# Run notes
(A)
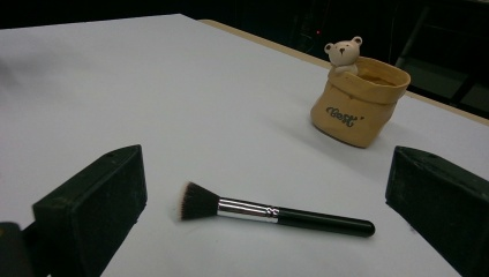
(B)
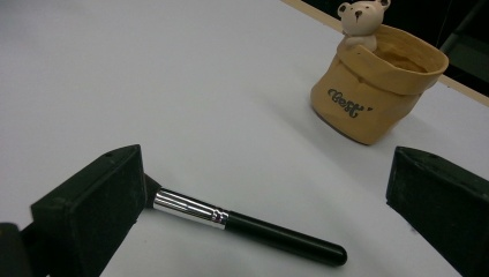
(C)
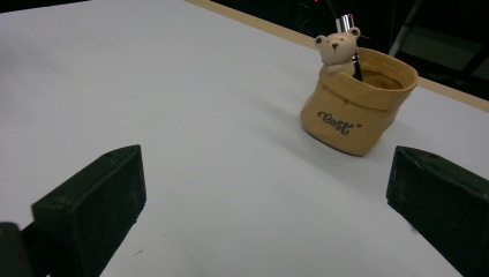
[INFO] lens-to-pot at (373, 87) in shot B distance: 18.5 centimetres
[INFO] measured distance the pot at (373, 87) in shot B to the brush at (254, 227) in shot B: 13.3 centimetres
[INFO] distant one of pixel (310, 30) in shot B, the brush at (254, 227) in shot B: pixel (310, 30) in shot B
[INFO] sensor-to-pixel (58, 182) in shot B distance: 16.1 centimetres
